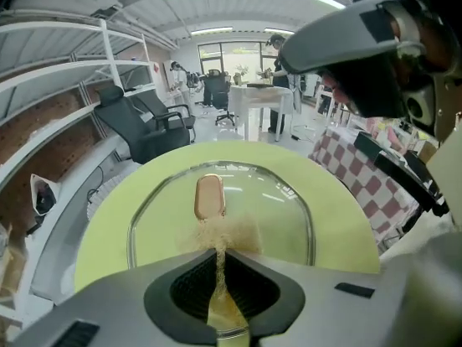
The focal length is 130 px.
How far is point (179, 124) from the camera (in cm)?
148.1
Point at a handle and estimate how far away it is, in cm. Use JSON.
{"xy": [209, 198], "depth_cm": 14.6}
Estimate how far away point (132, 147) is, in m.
0.947
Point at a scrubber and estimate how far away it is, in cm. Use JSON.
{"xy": [222, 234], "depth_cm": 10.8}
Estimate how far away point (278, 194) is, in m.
0.226
